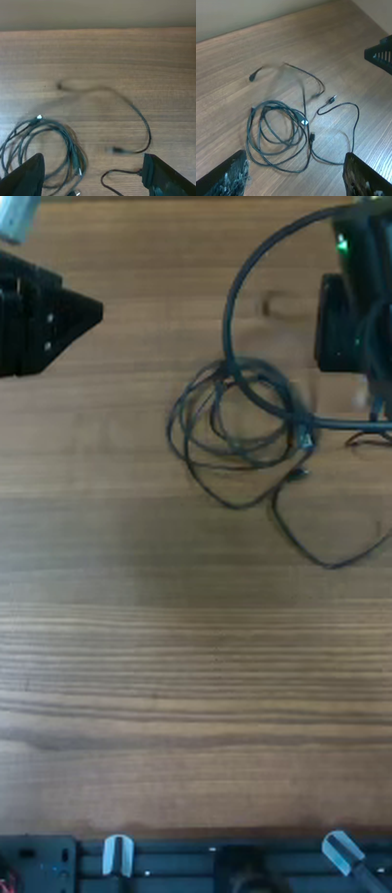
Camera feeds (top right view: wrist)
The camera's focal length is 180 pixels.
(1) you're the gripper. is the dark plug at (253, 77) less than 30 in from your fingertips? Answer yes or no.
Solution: yes
